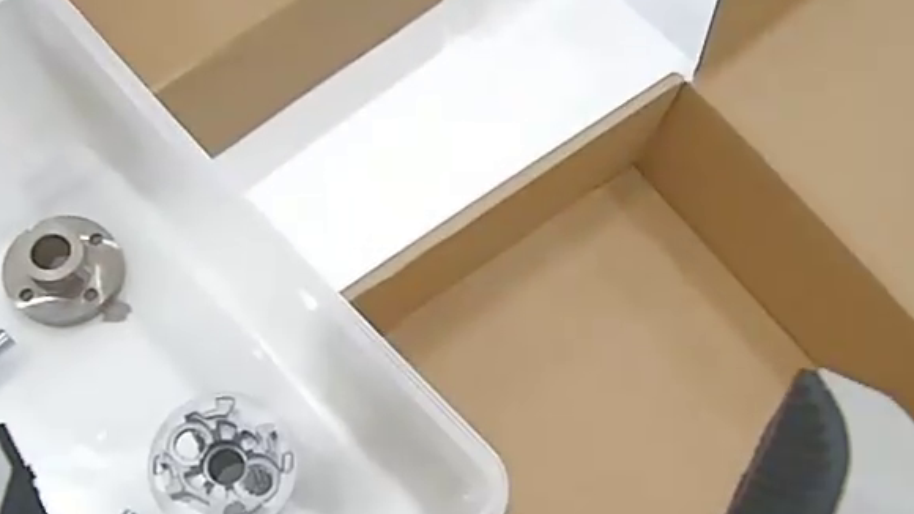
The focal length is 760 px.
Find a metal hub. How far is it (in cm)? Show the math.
Pixel: (60, 270)
Opposite edges: (2, 271), (125, 271)
Span in pixels = 125 - 2 = 123 px
Actual span: about 5.5 cm
Distance from the camera = focal length * actual span / span in pixels = 760 * 5.5 / 123 = 34.0 cm
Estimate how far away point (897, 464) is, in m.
0.084
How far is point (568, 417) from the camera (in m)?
0.373
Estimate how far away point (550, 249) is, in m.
0.402
